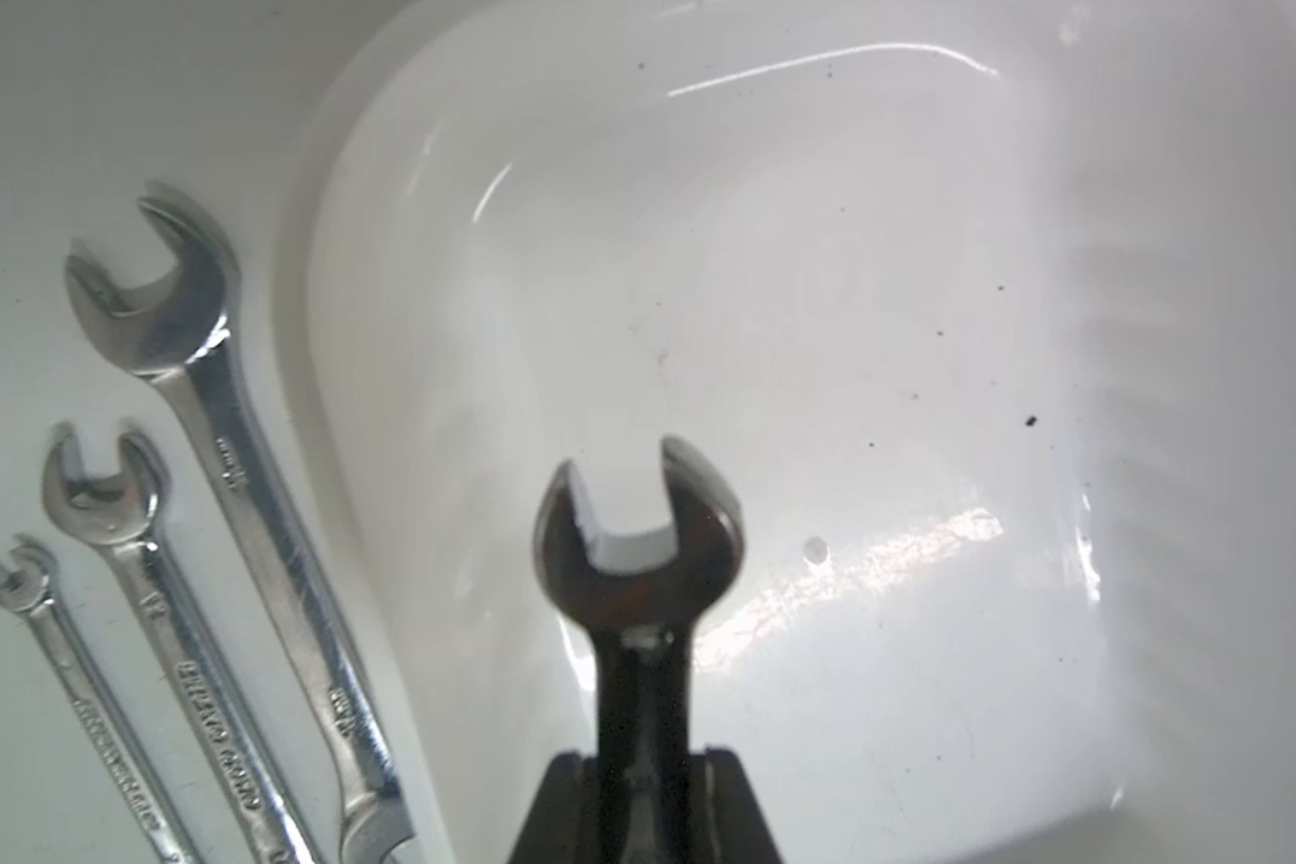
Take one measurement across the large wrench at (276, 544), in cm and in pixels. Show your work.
Physical size ≈ 14.3 cm
Opposite edges: (152, 282), (412, 831)
Size in pixels = √((412 − 152)² + (831 − 282)²) = 607 px
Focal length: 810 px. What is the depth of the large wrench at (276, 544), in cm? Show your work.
Distance = focal length × physical size / size in pixels = 810 × 14.3 / 607 = 19.1 cm
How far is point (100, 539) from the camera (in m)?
0.192
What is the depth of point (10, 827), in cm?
20.7
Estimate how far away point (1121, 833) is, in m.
0.203
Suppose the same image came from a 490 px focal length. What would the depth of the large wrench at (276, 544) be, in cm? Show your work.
Distance = focal length × physical size / size in pixels = 490 × 14.3 / 607 = 11.5 cm
